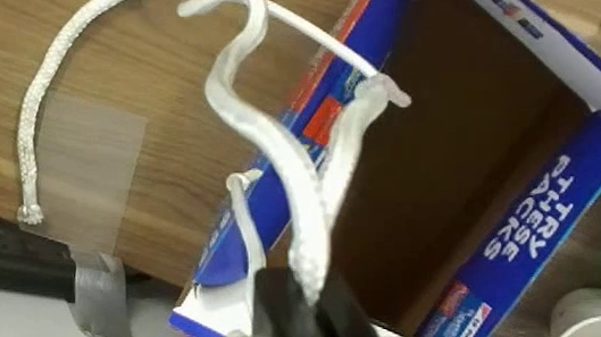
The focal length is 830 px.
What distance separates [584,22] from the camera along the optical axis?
0.700 metres

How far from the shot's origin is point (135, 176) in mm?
731

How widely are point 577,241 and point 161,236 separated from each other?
347 mm

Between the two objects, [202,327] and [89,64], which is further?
[89,64]

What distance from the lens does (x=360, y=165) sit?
0.715 meters

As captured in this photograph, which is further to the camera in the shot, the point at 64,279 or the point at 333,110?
the point at 64,279

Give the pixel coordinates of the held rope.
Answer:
(267, 129)

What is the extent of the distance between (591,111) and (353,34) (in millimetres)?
168

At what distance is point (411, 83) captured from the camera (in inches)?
27.66

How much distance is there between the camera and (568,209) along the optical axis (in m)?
0.503

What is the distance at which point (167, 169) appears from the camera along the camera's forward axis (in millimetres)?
729

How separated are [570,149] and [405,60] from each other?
188 millimetres

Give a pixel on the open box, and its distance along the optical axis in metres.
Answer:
(540,220), 0.521 metres

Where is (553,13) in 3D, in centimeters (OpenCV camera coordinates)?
(19.1, -11.9, 69.9)

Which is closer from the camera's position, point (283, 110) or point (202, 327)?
point (202, 327)

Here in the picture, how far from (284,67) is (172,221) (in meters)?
0.168

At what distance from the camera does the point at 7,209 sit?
73.9cm

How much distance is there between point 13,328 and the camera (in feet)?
2.011

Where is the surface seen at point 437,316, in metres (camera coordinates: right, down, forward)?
(0.089, 0.098, 0.573)
